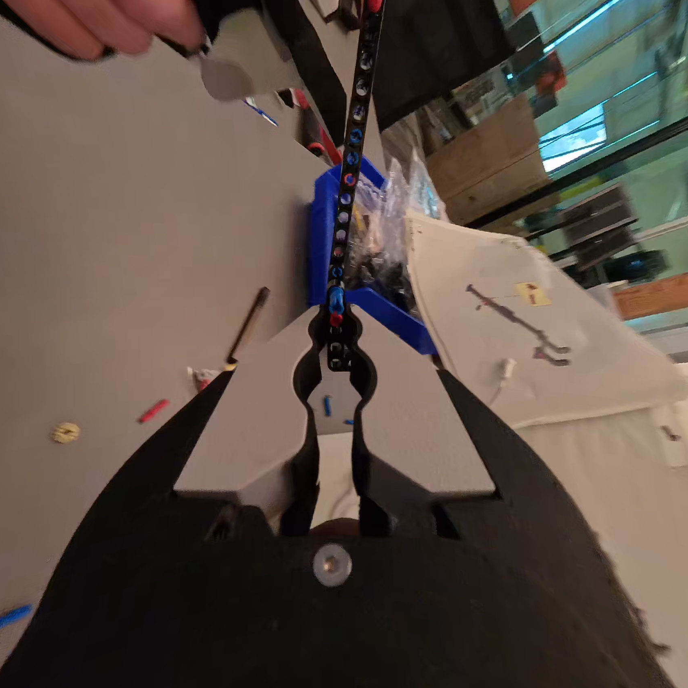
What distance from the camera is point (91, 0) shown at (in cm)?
12.8

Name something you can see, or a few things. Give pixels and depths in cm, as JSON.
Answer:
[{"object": "blue bin", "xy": [325, 219], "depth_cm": 42.5}, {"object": "beam", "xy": [351, 168], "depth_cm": 12.4}]

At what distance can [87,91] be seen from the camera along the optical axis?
11.00 inches

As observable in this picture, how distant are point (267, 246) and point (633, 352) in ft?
1.290

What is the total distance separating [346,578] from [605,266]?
249.28 inches

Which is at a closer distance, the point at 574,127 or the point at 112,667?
the point at 112,667

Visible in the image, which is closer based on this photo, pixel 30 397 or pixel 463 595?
pixel 463 595

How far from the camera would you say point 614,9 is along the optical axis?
13.124ft

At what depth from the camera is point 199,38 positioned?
0.161 meters

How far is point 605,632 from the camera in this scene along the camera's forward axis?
4.8cm

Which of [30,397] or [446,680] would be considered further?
[30,397]

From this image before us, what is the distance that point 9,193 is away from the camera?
0.221 m

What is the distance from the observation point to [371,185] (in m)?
0.459

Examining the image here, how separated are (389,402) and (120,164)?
342mm

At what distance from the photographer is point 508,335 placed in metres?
0.323

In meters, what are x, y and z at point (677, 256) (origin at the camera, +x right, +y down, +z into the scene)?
(3.846, -1.024, 3.870)

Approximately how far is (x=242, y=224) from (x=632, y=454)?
1.447 feet

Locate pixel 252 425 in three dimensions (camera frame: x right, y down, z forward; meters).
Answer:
(-0.022, 0.019, 0.077)
